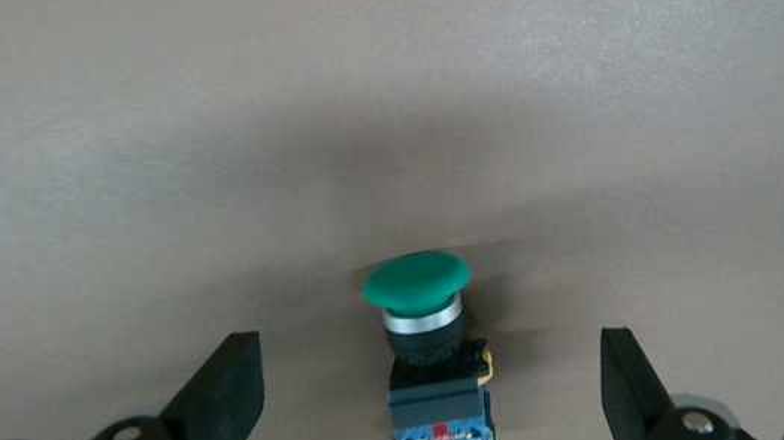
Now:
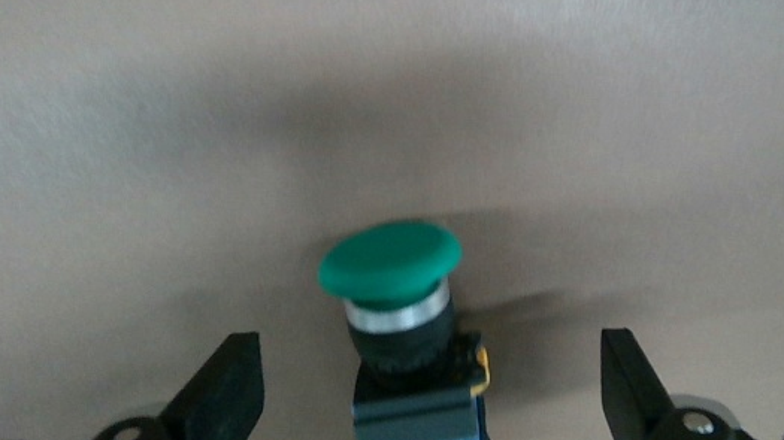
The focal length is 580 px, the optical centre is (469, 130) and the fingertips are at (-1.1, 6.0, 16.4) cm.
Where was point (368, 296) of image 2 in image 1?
[398, 306]
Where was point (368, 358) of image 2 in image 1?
[400, 354]
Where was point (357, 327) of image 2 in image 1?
[391, 329]
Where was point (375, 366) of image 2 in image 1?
[405, 360]
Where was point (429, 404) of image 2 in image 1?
[446, 391]
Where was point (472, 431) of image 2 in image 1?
[479, 412]
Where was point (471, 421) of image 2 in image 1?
[478, 404]
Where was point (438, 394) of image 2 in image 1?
[452, 383]
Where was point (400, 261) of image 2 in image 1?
[423, 282]
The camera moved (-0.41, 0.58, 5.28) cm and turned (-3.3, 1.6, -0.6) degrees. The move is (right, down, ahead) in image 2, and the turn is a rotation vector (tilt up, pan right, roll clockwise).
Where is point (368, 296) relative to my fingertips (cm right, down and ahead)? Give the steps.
In image 1: (398, 306)
Lens distortion: small
With the camera's turn undone = (398, 306) rotated by (3.3, -1.6, 0.6) degrees = (381, 270)
Disparity in y = 270 - 296 = -26 px
Pixels from centre = 270 - 130 = 140 px
Depth = (focal length * move down - pixels from centre * move ahead) / disparity = (580 * 0.58 - 140 * 5.28) / (-26) = (336.4 - 739.2) / (-26) = -402.8 / (-26) = 15.5 cm
Right of the camera = (x - centre x) * depth / focal length = (368 - 469) * 15.5 / 580 = -2.7 cm
Down from the camera = (y - centre y) * depth / focal length = (296 - 130) * 15.5 / 580 = 4.4 cm
Offset = (right, down, depth) - fingertips = (-2.7, 4.4, 15.5) - (-1.1, 6.0, 16.4) = (-1.6, -1.6, -0.9) cm
Between the fingers? maybe
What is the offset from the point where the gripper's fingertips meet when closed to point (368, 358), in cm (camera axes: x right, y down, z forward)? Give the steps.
In image 1: (400, 354)
Lens distortion: small
With the camera's turn undone = (400, 354) rotated by (3.3, -1.6, 0.6) degrees = (383, 316)
Disparity in y = 316 - 358 = -42 px
Pixels from centre = 316 - 130 = 186 px
Depth = (focal length * move down - pixels from centre * move ahead) / disparity = (580 * 0.58 - 186 * 5.28) / (-42) = (336.4 - 982.08) / (-42) = -645.68 / (-42) = 15.4 cm
Right of the camera = (x - centre x) * depth / focal length = (368 - 469) * 15.4 / 580 = -2.7 cm
Down from the camera = (y - centre y) * depth / focal length = (358 - 130) * 15.4 / 580 = 6.1 cm
Offset = (right, down, depth) - fingertips = (-2.7, 6.1, 15.4) - (-1.1, 6.0, 16.4) = (-1.6, 0.1, -1.0) cm
Between the fingers? yes
